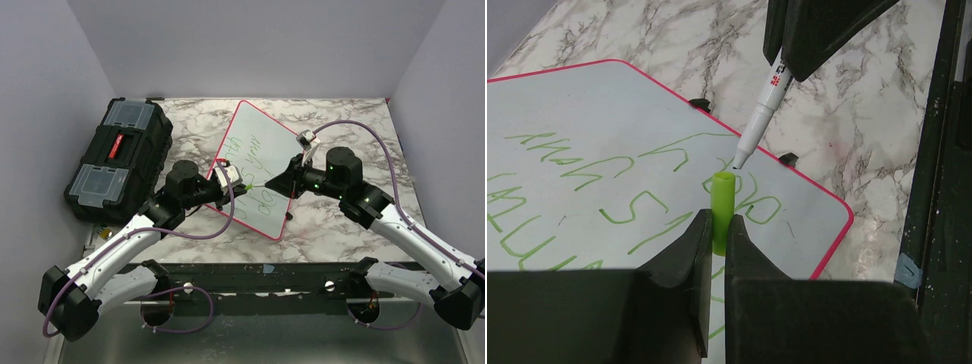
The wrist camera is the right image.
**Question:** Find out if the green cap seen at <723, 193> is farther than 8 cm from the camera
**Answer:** yes

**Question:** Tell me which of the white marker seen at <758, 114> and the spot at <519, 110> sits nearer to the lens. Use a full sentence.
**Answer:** Measured from the camera, the closer of the white marker seen at <758, 114> and the spot at <519, 110> is the white marker seen at <758, 114>.

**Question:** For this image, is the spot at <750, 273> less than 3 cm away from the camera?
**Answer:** no

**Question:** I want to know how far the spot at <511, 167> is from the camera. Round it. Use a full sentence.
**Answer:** In camera coordinates, the spot at <511, 167> has a depth of 26 cm.

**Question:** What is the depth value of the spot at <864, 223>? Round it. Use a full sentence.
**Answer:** Along the camera's viewing axis, the spot at <864, 223> is 35 cm out.

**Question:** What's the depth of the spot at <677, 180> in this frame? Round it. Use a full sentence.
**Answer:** The depth of the spot at <677, 180> is 30 cm.

